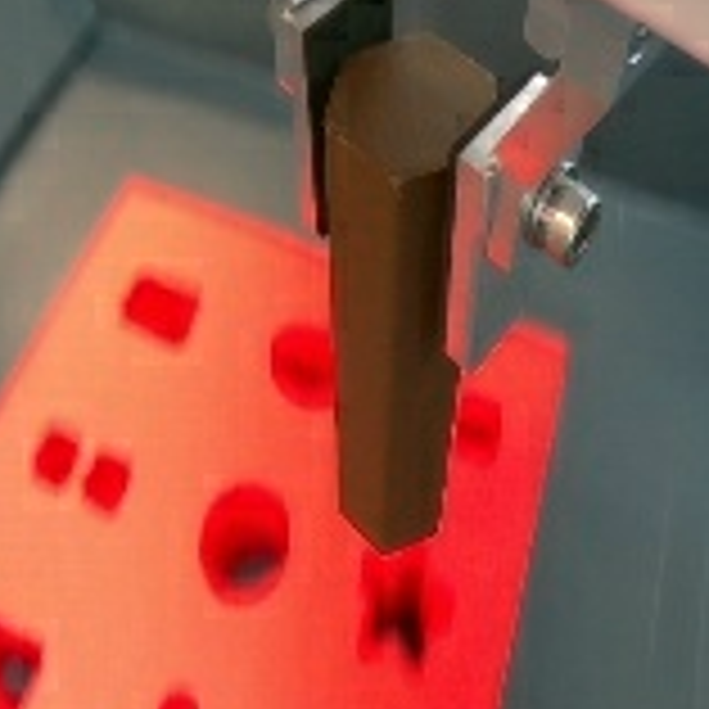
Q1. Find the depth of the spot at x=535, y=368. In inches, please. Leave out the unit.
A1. 12.5

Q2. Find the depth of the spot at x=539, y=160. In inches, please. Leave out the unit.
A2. 4.3

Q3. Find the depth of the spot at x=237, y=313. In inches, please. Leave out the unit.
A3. 13.0

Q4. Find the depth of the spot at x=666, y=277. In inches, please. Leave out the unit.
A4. 16.0

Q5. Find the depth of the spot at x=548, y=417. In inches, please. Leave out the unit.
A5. 12.1

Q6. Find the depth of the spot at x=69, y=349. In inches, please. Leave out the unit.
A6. 12.7

